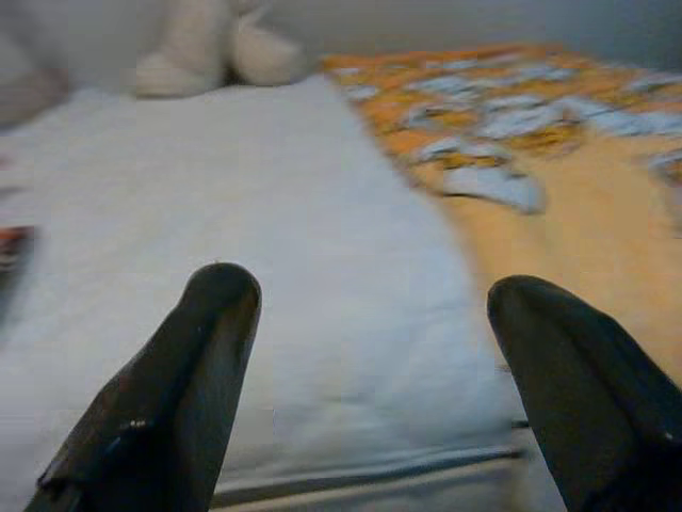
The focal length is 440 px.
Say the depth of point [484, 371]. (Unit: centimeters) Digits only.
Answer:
35.8
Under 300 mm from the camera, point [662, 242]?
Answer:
no
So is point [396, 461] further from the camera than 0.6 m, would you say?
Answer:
no
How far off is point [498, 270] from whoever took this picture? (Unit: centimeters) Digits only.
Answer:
41.3
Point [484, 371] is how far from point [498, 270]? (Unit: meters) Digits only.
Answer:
0.103
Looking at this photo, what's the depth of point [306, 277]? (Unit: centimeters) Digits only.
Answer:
43.4
